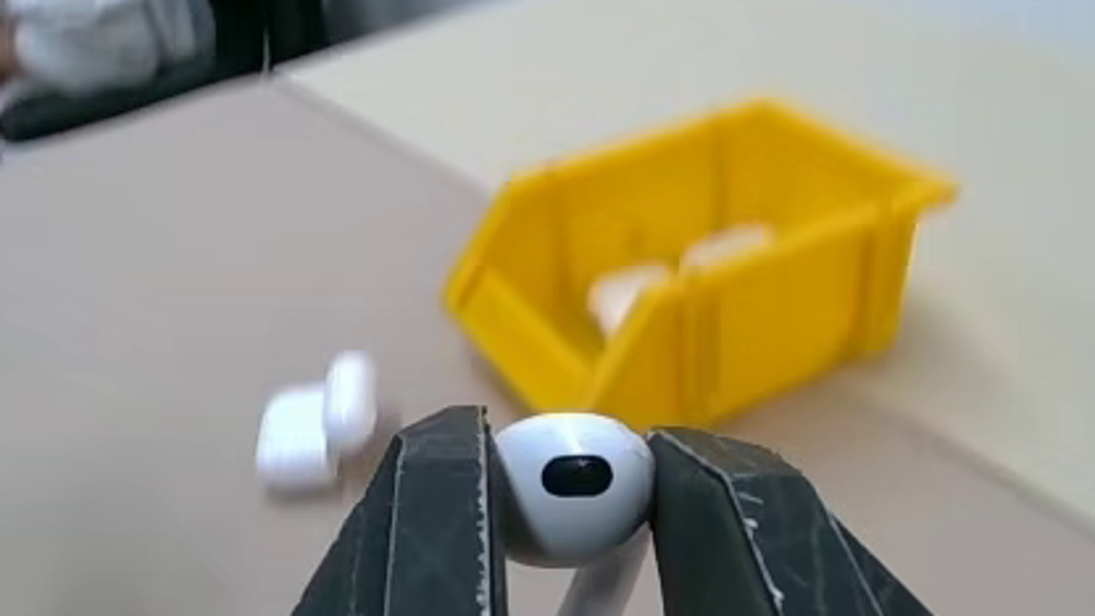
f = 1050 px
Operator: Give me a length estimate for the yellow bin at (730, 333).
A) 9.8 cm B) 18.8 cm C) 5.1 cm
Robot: B
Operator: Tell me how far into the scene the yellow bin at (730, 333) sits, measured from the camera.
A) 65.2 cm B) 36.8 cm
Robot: B
